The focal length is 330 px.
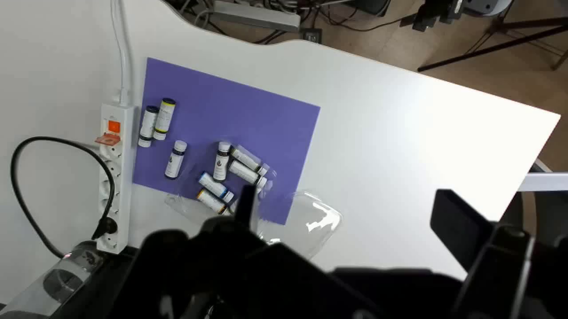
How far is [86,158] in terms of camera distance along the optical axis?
2.178 ft

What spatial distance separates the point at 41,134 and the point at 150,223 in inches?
10.94

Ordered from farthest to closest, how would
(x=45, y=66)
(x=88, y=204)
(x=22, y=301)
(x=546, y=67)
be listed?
(x=546, y=67)
(x=88, y=204)
(x=45, y=66)
(x=22, y=301)

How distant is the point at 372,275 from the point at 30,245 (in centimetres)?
91.2

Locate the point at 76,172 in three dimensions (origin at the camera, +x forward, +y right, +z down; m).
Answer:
(0.677, -0.436, 0.024)

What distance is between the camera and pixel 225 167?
2.046ft

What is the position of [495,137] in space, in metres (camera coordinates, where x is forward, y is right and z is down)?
(0.591, 0.382, -0.044)

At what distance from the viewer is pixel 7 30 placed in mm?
588

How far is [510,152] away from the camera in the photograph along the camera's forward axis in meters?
0.599

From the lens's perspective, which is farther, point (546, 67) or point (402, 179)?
point (546, 67)

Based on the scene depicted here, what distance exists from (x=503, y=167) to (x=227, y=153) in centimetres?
51.9

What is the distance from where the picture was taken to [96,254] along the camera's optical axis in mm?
698

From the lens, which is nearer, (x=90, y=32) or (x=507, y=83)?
(x=90, y=32)

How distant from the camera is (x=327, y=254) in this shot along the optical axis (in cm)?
70.1

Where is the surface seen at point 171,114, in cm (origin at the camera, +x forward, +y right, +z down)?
(60.2, -21.1, -8.6)

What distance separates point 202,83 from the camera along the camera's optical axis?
0.593 meters

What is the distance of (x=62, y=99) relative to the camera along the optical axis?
62.5 cm

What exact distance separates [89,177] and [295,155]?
434 millimetres

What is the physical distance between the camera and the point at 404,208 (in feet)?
2.140

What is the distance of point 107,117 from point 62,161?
17.7 centimetres

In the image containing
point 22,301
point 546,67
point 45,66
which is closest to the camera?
point 22,301

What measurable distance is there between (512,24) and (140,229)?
165.0cm
